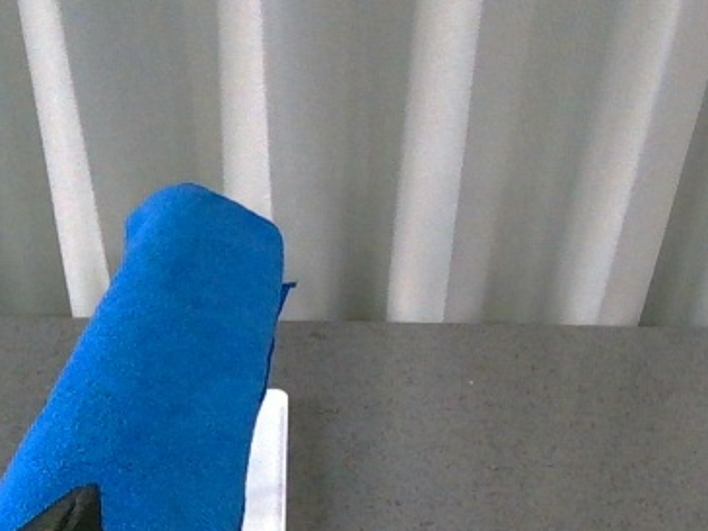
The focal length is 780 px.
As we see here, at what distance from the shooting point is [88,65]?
1.894 ft

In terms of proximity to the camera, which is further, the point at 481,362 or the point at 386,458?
the point at 481,362

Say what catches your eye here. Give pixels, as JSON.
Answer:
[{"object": "microfibre towel", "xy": [177, 405]}]

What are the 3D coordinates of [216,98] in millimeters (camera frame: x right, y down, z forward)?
(-105, -126, 609)

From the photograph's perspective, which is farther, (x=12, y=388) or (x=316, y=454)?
(x=12, y=388)

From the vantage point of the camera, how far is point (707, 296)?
72.9 centimetres

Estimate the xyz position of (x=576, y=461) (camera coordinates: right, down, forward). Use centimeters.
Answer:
(15.6, 13.8, 53.4)

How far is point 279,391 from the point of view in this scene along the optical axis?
58.0cm

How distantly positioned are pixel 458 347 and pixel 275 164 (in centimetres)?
21.9

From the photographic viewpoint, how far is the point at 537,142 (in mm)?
654

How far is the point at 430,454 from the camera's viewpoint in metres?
0.533

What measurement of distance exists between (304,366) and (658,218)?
330 millimetres

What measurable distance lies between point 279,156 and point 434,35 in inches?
5.73

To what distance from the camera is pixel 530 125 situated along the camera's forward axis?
2.111ft

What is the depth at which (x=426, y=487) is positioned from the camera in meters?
0.501

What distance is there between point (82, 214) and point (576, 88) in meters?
0.408

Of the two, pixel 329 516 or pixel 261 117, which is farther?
pixel 261 117

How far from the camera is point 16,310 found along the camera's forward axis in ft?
2.303
